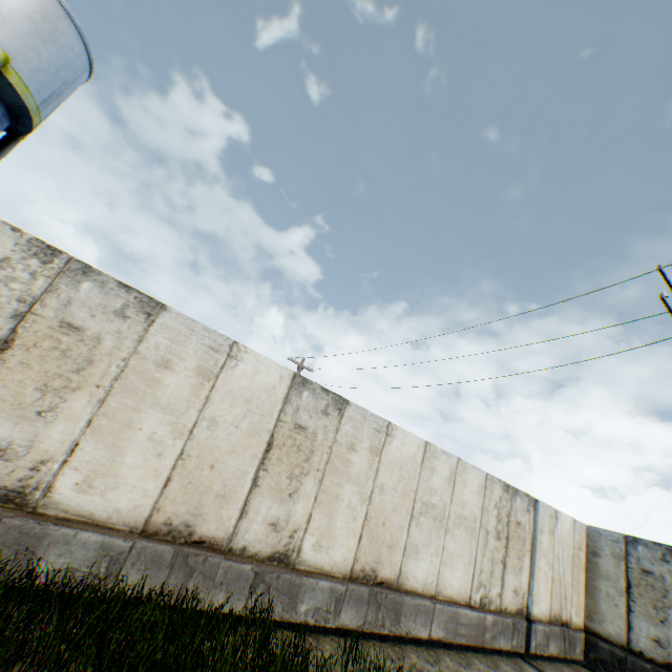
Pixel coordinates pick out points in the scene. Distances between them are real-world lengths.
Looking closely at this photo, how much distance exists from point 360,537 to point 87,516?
4.43 metres

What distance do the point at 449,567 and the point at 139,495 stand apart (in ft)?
22.0

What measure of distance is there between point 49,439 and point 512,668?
33.2 ft

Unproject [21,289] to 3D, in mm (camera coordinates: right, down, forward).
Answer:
(-3916, -582, 4184)

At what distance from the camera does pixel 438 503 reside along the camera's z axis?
7605 mm

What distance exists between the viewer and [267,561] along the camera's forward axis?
531 cm

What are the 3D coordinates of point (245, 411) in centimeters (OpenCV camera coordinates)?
(-149, 123, 550)

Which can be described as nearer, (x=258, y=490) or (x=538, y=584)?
(x=258, y=490)

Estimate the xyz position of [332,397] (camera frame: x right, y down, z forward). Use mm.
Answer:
(-71, 1185, 6480)

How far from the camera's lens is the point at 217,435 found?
5199mm

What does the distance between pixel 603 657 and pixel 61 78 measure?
79.7ft

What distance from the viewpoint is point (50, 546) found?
393 cm

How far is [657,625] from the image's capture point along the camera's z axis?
9070mm

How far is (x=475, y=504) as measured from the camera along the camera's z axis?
8305 millimetres

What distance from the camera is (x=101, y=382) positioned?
4.48 meters

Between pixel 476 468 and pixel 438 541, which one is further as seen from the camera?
pixel 476 468

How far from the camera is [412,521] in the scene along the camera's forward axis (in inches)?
279

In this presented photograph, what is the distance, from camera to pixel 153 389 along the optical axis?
4816mm

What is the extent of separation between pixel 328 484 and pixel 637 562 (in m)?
10.6

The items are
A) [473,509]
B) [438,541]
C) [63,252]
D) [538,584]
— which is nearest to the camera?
[63,252]

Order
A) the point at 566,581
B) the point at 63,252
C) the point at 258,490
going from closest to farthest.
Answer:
the point at 63,252 → the point at 258,490 → the point at 566,581

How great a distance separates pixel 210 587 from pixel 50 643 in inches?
82.8

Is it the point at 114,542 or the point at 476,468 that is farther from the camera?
the point at 476,468
